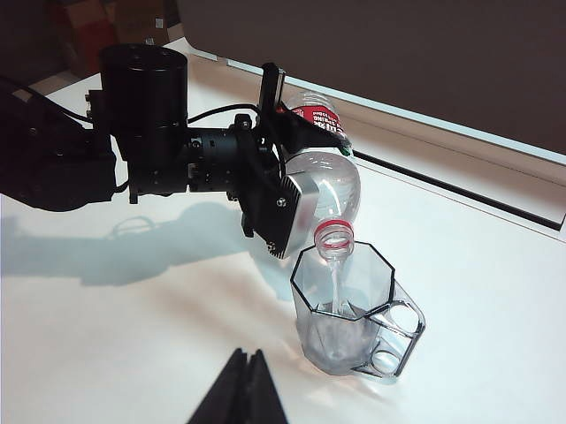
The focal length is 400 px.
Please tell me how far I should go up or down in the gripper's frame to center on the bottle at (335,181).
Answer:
down: 5.9 cm
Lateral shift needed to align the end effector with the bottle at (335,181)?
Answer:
right: 4.1 cm
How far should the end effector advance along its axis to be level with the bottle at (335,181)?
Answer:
21.1 cm
